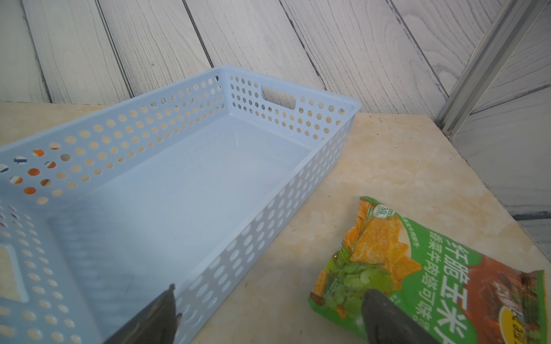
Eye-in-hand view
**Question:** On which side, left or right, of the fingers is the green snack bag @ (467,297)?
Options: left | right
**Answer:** right

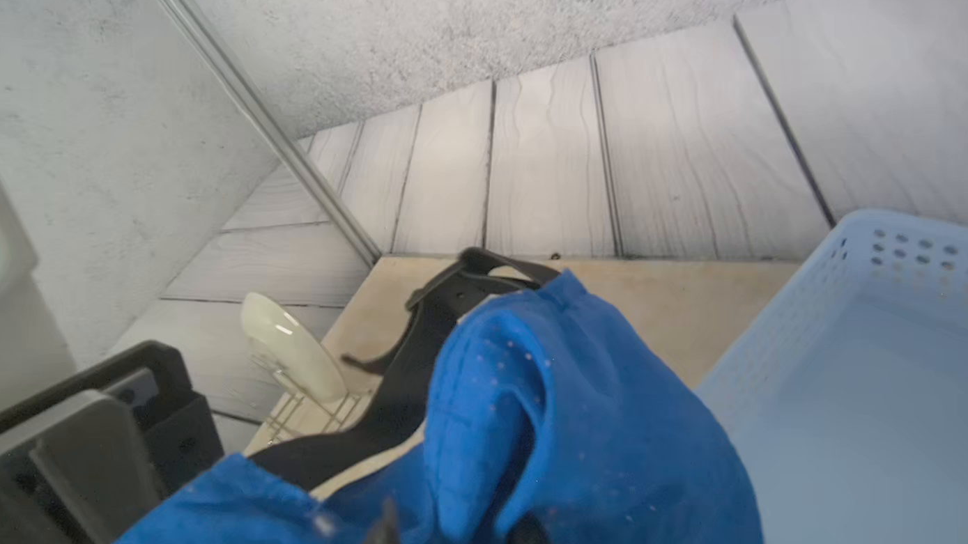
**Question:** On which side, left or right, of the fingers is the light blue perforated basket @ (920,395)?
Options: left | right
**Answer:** right

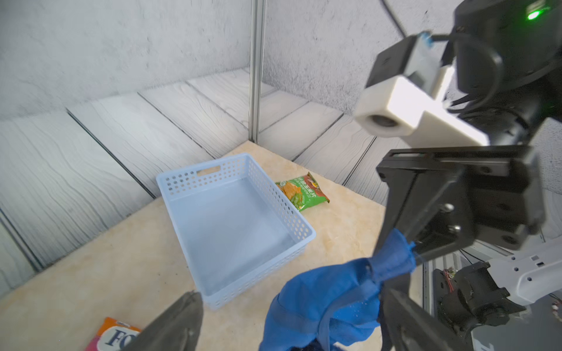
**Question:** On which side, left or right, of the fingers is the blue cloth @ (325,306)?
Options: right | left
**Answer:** right

